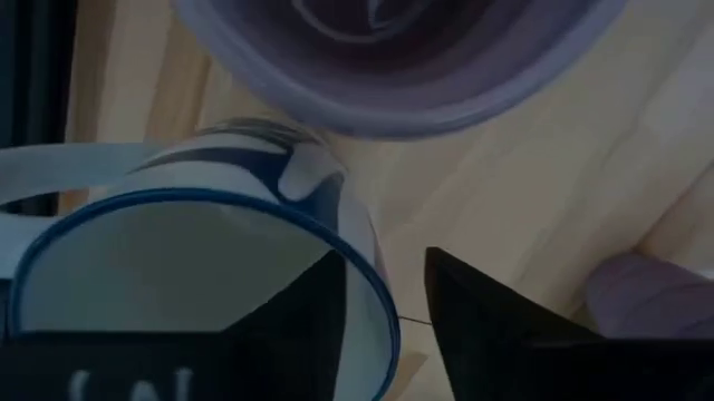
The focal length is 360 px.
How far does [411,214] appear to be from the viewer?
22.7 cm

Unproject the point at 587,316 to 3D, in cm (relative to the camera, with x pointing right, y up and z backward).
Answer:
(18.7, -9.3, -29.3)

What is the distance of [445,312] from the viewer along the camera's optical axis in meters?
0.088

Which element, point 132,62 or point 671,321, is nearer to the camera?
point 132,62

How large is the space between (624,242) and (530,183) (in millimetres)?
99

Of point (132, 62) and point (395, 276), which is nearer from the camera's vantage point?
point (132, 62)

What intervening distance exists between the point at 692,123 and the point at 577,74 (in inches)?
3.49

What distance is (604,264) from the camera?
265 millimetres

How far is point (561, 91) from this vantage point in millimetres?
198

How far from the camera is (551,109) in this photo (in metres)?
0.203

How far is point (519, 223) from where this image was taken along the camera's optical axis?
9.39 inches

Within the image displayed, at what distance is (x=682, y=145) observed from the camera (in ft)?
0.732

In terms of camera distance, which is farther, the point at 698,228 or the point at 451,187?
the point at 698,228

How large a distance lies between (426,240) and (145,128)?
0.177 m

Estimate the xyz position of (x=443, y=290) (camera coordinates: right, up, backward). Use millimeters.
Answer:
(21, -21, -89)

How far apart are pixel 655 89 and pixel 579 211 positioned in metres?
0.082

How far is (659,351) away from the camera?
0.035 metres
